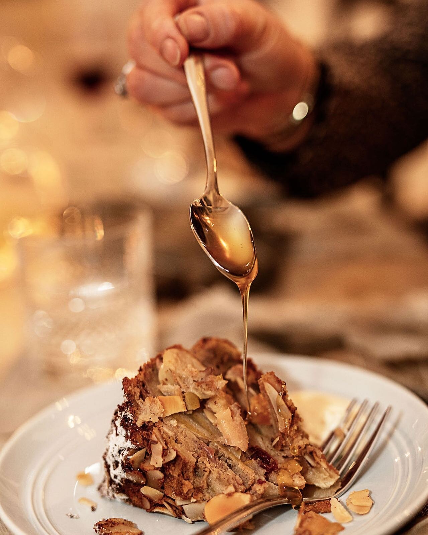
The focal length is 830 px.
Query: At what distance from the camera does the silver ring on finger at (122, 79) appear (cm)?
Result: ~49.6 cm.
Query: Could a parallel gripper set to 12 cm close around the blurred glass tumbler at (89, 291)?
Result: Yep.
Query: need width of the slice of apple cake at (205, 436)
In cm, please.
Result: ~8.4 cm.
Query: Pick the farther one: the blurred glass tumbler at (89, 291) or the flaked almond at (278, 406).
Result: The blurred glass tumbler.
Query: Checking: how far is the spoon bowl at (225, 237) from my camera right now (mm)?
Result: ~352 mm.
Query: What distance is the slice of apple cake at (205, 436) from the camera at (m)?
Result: ~0.330 m.
